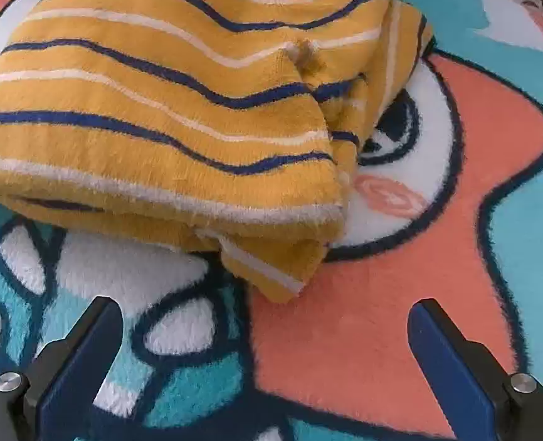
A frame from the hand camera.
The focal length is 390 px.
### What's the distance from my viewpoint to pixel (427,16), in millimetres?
about 251 millimetres

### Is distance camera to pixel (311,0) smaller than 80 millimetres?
no

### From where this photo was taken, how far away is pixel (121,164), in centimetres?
about 11.9 centimetres

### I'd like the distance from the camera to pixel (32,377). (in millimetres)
about 71 millimetres

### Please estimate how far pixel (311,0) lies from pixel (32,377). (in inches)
about 7.7 inches

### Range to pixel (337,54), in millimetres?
about 156 millimetres

